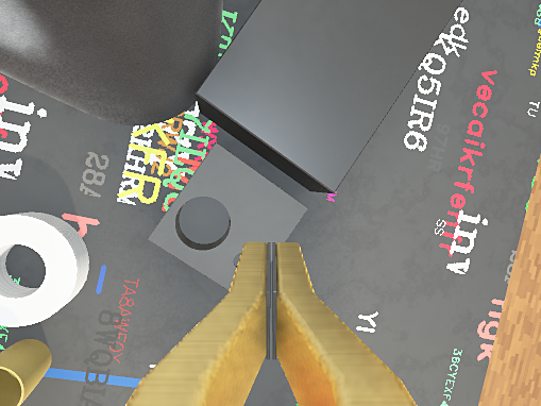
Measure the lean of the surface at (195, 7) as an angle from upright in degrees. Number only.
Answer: 0
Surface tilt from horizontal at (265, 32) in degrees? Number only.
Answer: 0
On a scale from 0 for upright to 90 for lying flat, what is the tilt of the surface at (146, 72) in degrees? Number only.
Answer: 0
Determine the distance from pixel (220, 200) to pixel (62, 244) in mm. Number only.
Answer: 97
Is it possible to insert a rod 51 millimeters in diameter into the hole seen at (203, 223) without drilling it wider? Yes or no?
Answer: No.
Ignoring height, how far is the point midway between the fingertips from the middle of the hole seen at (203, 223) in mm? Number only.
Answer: 28
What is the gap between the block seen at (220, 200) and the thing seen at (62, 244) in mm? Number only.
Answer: 44
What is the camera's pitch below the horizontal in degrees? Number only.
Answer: 80
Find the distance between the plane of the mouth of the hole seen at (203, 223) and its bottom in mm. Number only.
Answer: 21
